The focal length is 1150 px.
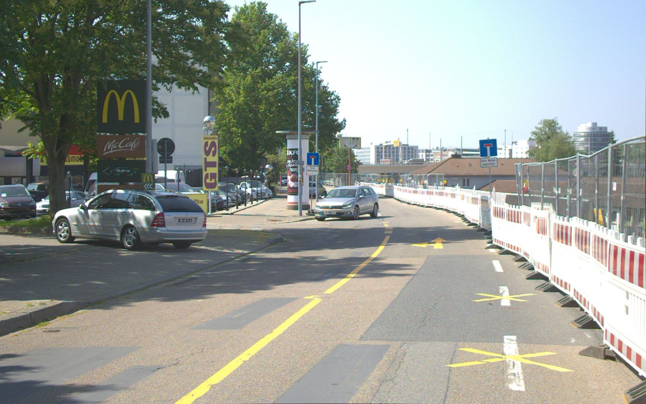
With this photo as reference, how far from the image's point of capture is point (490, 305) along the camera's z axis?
14.6 metres

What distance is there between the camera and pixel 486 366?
969 cm

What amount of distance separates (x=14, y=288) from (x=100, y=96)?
70.1ft

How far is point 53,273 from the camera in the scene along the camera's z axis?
1973 centimetres

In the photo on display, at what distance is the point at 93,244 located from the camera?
90.7 ft

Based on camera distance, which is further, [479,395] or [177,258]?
[177,258]

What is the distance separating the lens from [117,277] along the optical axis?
1946 centimetres

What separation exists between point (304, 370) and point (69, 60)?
23.5 meters

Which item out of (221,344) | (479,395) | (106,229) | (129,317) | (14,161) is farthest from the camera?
(14,161)

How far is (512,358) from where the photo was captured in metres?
10.2

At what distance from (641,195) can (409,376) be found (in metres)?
4.43

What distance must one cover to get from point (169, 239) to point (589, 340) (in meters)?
16.1

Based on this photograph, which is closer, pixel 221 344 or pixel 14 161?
pixel 221 344

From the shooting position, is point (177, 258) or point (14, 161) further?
point (14, 161)

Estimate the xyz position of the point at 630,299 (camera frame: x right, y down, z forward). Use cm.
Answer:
(253, 83, 943)

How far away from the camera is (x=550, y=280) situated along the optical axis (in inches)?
732

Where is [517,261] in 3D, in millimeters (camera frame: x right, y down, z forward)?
(3920, 1260, 23006)

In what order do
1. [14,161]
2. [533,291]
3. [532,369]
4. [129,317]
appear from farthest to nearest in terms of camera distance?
[14,161]
[533,291]
[129,317]
[532,369]

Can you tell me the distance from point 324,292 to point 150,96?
1848 centimetres

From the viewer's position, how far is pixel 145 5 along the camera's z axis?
33.9m

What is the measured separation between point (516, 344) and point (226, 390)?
3.49 m

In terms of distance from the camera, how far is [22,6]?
2588 cm

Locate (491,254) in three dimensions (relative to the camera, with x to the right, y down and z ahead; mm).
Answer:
(3763, 1230, 25399)
